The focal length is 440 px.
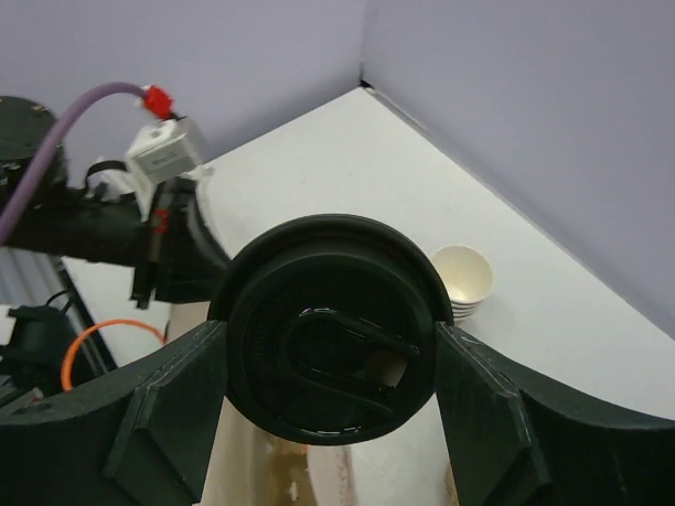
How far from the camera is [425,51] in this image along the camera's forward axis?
784 mm

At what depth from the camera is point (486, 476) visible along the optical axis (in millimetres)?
96

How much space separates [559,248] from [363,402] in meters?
0.731

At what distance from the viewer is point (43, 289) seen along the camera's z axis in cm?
68.8

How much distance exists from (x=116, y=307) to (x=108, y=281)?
0.171ft

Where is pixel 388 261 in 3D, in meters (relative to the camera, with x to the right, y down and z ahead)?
(0.016, 0.003, 0.138)

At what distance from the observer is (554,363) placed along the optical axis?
0.648 metres

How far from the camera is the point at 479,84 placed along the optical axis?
2.391 ft

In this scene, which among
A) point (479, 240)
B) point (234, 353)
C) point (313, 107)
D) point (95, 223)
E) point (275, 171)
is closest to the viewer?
point (234, 353)

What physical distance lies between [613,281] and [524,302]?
0.162 meters

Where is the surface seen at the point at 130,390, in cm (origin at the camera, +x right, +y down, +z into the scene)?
(-3.9, 2.6, 8.0)

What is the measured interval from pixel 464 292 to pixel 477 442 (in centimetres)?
47.1

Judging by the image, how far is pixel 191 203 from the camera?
1.188 feet

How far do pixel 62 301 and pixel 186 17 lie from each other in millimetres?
492

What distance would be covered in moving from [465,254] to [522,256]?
0.225 m

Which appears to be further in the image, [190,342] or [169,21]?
[169,21]

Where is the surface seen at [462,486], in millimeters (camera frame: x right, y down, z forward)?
(33, 62, 114)

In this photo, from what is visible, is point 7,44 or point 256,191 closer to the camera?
point 7,44

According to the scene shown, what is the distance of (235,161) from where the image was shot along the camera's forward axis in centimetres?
85.5

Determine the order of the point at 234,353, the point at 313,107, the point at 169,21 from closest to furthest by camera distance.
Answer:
1. the point at 234,353
2. the point at 169,21
3. the point at 313,107

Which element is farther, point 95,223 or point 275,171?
point 275,171

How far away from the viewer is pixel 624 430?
2.03 inches

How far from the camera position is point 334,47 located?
3.028ft
